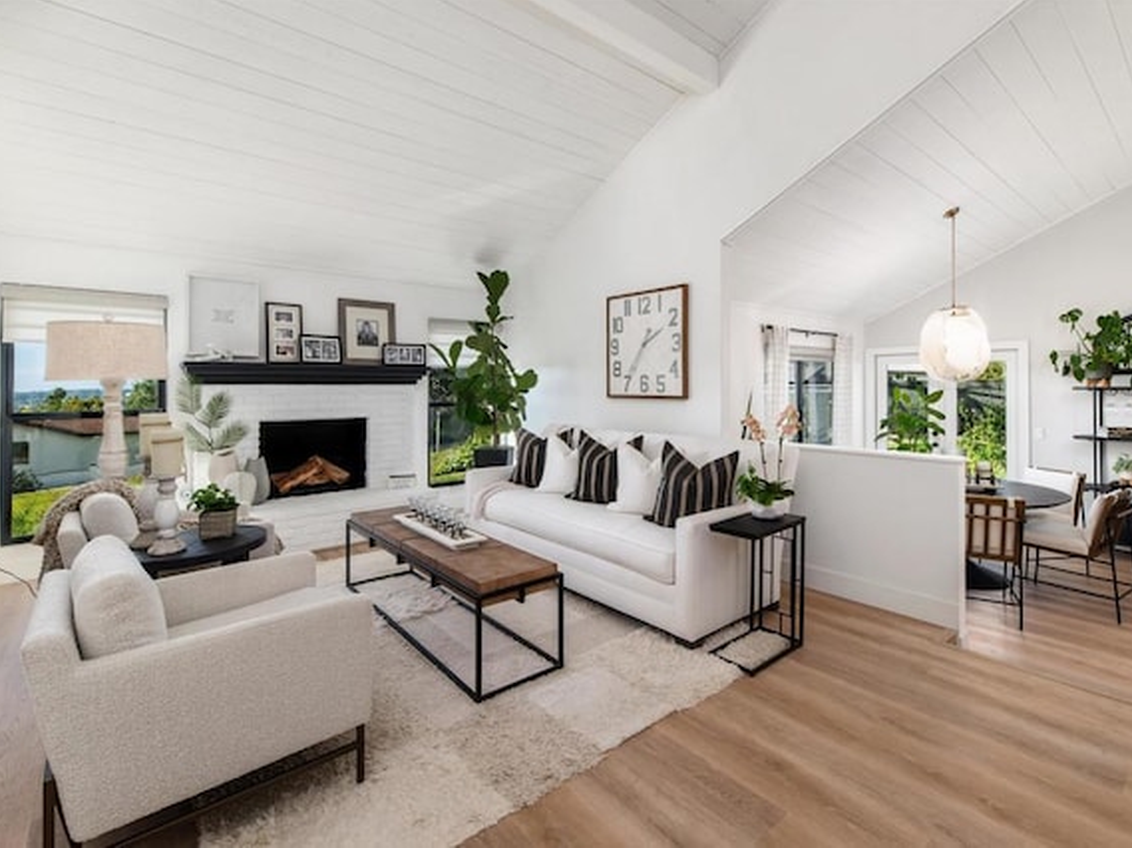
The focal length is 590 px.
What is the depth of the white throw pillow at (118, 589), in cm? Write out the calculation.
Edge pixels: (101, 536), (129, 650)
Actual size ≈ 32.5 cm
Size in the image = √((129 - 101)² + (650 - 536)²) = 117 px
Distance = focal length · actual size / size in the image = 590 · 32.5 / 117 = 163.9 cm
